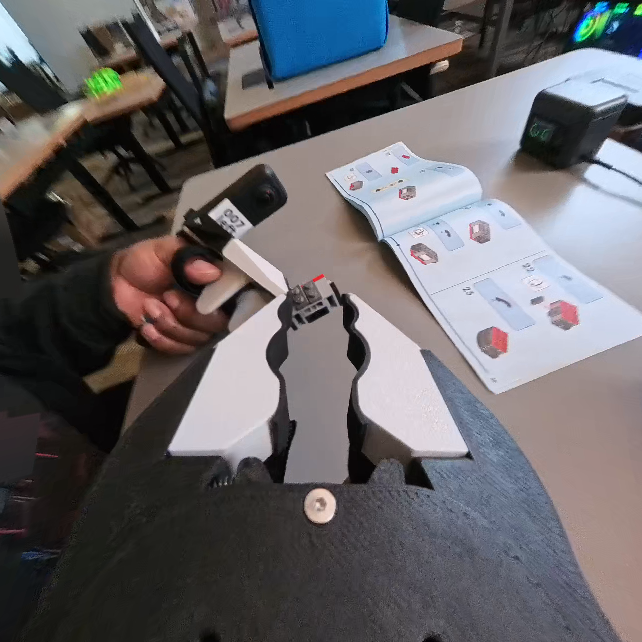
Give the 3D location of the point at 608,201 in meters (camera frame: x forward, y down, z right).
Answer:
(0.268, -0.119, 0.286)

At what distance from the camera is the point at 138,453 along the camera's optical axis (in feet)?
0.20

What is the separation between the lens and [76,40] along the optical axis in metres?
4.28

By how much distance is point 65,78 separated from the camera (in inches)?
181.32

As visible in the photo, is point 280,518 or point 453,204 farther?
point 453,204

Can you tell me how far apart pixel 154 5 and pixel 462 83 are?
10.910 feet

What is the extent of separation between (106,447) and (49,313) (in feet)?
0.46

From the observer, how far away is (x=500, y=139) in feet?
1.21

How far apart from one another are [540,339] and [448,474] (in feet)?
0.67

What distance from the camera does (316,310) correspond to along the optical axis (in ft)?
0.57

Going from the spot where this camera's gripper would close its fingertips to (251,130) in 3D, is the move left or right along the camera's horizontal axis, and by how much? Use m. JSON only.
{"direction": "left", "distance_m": 0.265}

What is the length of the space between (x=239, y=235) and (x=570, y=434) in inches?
12.61

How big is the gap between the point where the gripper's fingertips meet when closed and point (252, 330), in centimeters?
5.9

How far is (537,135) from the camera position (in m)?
0.32

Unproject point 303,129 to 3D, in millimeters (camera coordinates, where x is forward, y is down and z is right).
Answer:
(1008, -715, -66)

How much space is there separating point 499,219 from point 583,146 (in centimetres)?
13.6

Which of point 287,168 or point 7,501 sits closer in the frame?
point 7,501

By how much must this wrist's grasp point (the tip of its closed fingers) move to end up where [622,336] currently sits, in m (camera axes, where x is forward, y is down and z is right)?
(0.042, 0.026, 0.219)

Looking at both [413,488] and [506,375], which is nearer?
[413,488]

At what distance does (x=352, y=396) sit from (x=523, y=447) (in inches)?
6.36

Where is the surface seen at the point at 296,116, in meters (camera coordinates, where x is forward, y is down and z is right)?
(0.933, -0.708, -0.086)

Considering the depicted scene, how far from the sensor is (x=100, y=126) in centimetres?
201.6

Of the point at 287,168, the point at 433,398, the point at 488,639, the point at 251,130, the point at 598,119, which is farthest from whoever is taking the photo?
the point at 251,130

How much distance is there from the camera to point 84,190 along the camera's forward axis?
8.919 feet

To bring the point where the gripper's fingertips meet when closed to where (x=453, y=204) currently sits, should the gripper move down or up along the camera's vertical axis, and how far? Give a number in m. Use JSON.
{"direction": "up", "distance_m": 0.116}

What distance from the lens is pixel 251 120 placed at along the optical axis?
0.85 metres

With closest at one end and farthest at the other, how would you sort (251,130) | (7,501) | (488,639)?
(488,639) → (7,501) → (251,130)
